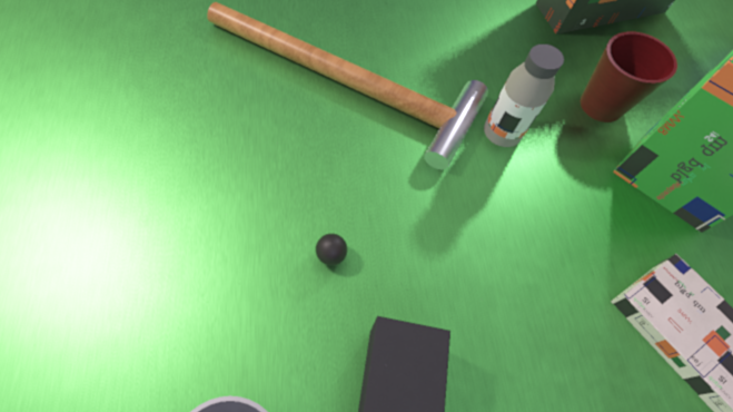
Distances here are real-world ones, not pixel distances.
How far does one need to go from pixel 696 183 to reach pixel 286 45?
0.435 meters

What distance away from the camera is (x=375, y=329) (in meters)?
0.382

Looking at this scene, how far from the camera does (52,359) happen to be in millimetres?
396

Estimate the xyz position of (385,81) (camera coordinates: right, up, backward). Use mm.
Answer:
(19, 136, -536)

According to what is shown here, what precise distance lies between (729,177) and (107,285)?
563 mm

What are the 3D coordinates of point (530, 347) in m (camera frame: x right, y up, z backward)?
(0.142, -0.124, -0.445)

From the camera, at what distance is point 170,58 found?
55.7 centimetres

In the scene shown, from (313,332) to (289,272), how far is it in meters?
0.060

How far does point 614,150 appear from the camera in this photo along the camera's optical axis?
0.554 meters

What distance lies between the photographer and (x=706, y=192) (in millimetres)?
482

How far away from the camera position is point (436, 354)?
378 millimetres

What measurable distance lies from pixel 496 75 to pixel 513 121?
0.110 metres

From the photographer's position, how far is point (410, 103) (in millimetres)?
530

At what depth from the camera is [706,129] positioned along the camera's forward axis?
1.451 ft

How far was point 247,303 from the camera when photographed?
43.6 cm

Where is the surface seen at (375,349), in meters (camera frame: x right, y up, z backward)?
(0.006, -0.108, -0.375)
